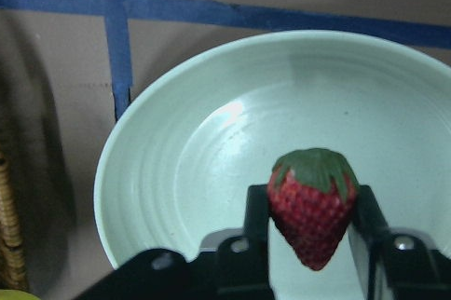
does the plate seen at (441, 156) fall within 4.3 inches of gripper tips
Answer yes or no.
yes

